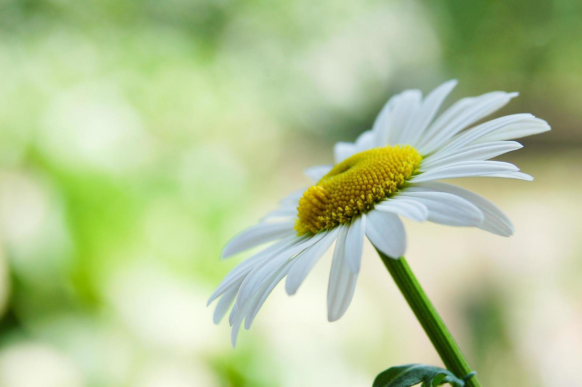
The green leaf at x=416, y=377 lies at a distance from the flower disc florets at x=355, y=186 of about 3.0 cm.
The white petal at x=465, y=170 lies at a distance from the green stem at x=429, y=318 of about 1.9 cm.
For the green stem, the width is 0.3 cm.
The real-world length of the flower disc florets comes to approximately 2.1 cm.
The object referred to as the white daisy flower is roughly 5.4 cm long.
